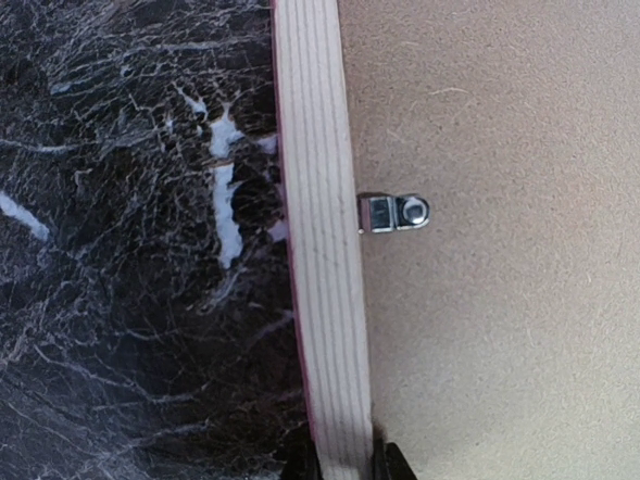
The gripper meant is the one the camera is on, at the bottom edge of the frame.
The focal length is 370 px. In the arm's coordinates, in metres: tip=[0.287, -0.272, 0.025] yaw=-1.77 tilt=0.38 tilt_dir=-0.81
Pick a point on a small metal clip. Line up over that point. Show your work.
Small metal clip: pixel (383, 212)
Spot straight below the gripper: (341, 446)
Error right in the picture ≈ 0.010 m
Error up in the picture ≈ 0.066 m
Picture right, in the arm's axes = (cos(yaw), sin(yaw)) = (cos(-1.77), sin(-1.77)) = (-0.198, -0.980)
Picture up, in the arm's axes = (-sin(yaw), cos(yaw)) = (0.980, -0.198)
Move = error right × picture right + error up × picture up = 0.010 × (-0.198, -0.980) + 0.066 × (0.980, -0.198) = (0.063, -0.023) m
Goal = tip + move = (0.287, -0.272) + (0.063, -0.023) = (0.350, -0.295) m
Distance to move = √(0.063² + (-0.023)²) = 0.067 m
Lined up before moving (within 0.02 m)? 0.067 ≥ 0.02, so no
